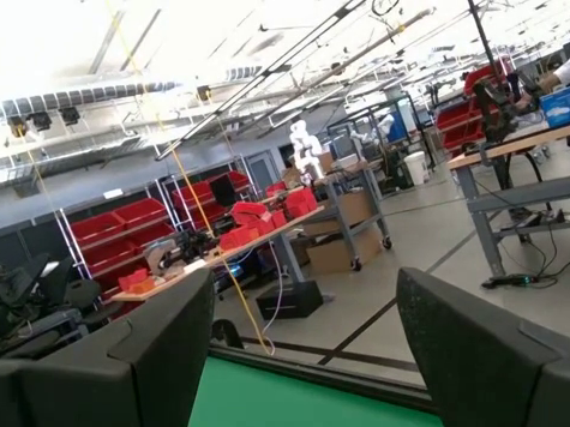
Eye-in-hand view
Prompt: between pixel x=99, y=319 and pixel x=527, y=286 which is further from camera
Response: Pixel x=99, y=319.

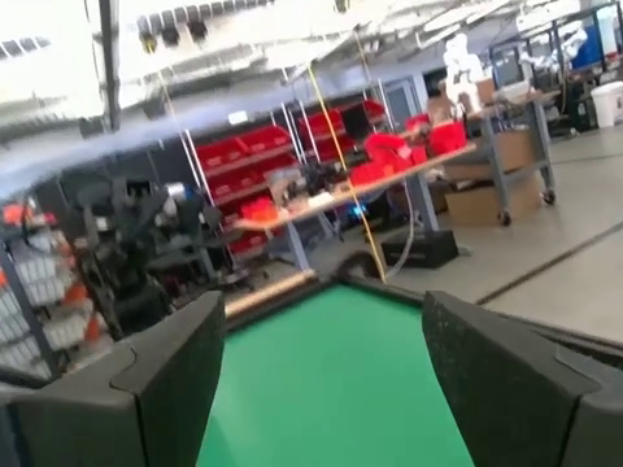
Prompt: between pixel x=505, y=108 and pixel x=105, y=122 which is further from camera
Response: Pixel x=105, y=122.

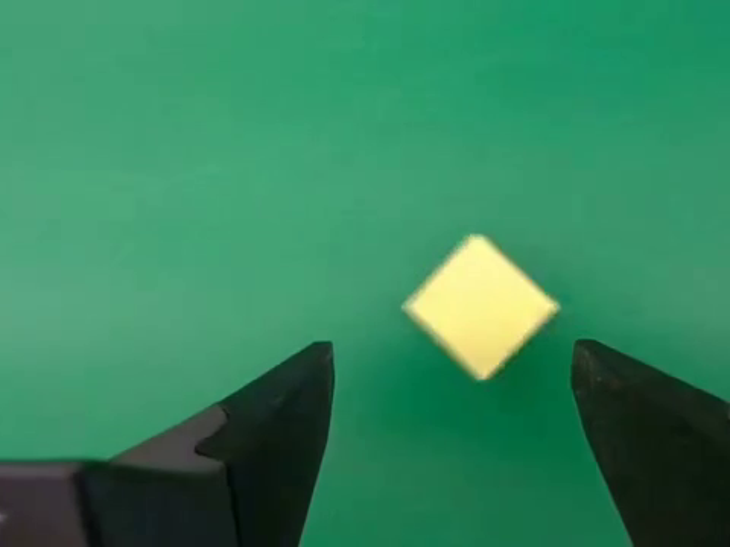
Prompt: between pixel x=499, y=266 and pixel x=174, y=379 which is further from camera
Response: Pixel x=174, y=379.

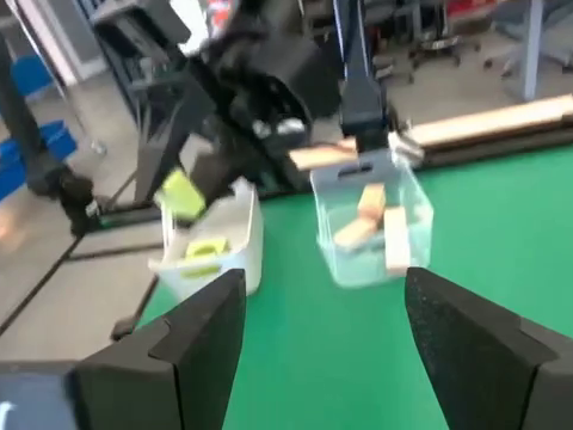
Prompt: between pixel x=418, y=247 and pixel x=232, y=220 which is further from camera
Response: Pixel x=232, y=220.

